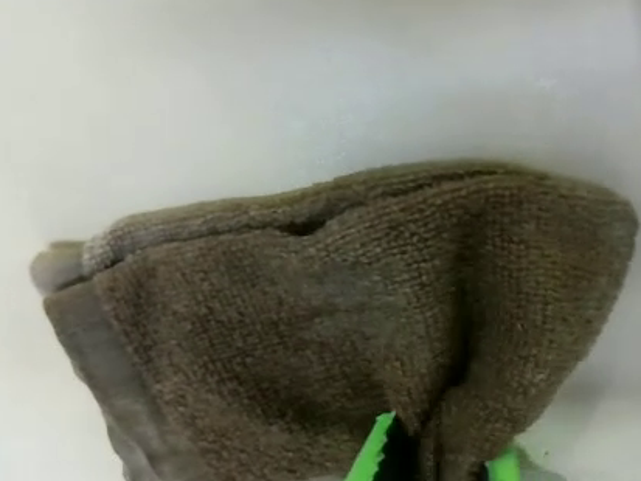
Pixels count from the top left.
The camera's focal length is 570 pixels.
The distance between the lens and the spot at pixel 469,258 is 12.4 cm.
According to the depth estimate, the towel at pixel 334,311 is 13.4 cm from the camera.
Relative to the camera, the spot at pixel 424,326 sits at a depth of 12.9 cm.
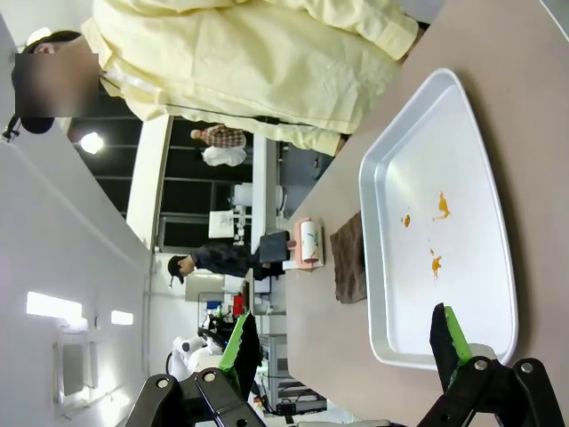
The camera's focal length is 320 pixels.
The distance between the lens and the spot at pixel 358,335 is 59.6 cm.
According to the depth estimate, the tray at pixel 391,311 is 48.3 cm from the camera.
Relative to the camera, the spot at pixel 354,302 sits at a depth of 62.1 cm.
